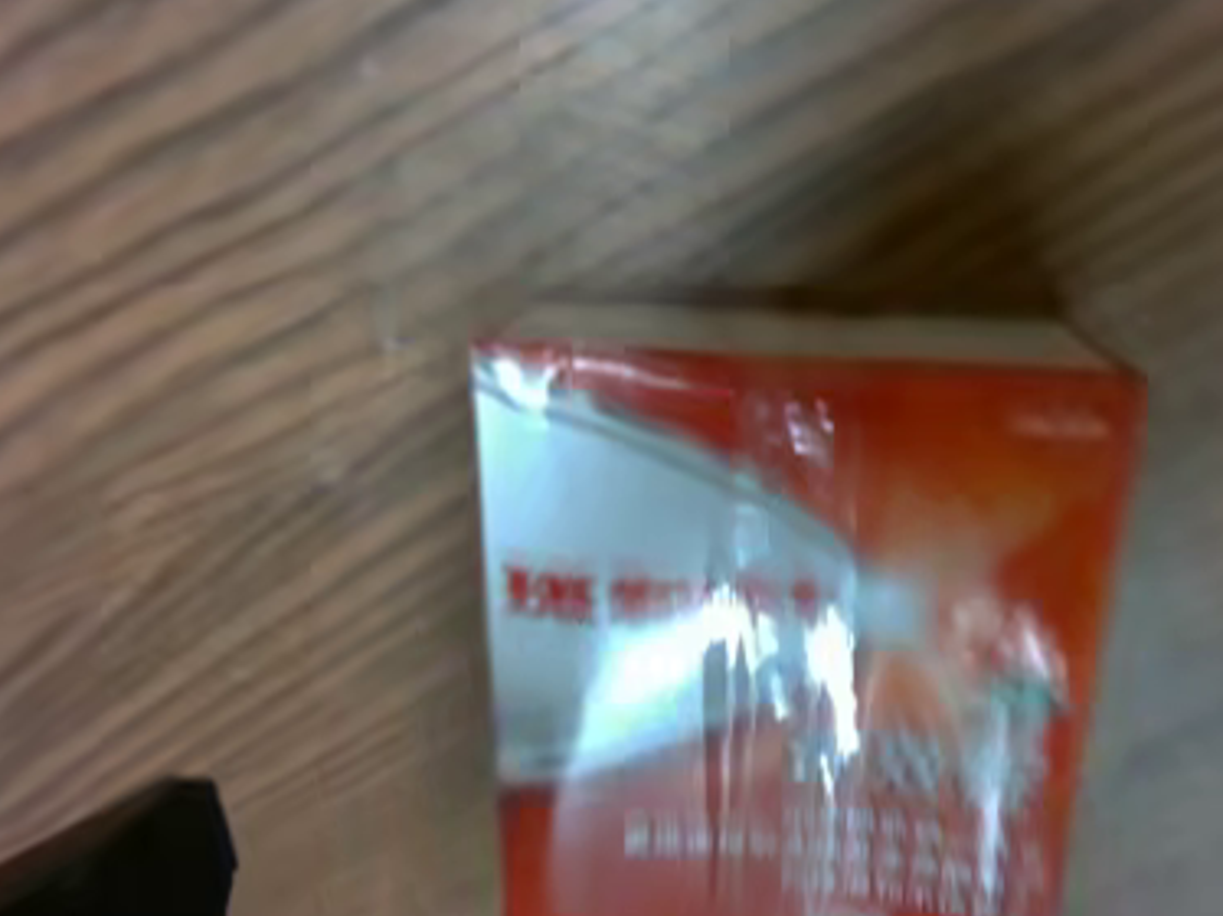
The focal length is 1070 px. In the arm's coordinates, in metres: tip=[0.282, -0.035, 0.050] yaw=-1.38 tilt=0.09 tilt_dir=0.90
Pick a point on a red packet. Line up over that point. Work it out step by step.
Red packet: pixel (806, 498)
Going straight down, the gripper lands at: (733, 671)
Error right in the image: about 0.007 m
Error up in the image: about 0.022 m
Image right, in the arm's axes = (cos(yaw), sin(yaw)) = (cos(-1.38), sin(-1.38)) = (0.190, -0.982)
Image up, in the arm's axes = (-sin(yaw), cos(yaw)) = (0.982, 0.190)
Move = error right * image right + error up * image up = 0.007 * (0.190, -0.982) + 0.022 * (0.982, 0.190) = (0.023, -0.003) m
Target = tip + move = (0.282, -0.035) + (0.023, -0.003) = (0.305, -0.038) m
Length of the move = sqrt(0.023^2 + (-0.003)^2) = 0.023 m
Lined up to begin with (within 0.02 m)? 0.023 >= 0.02, so no
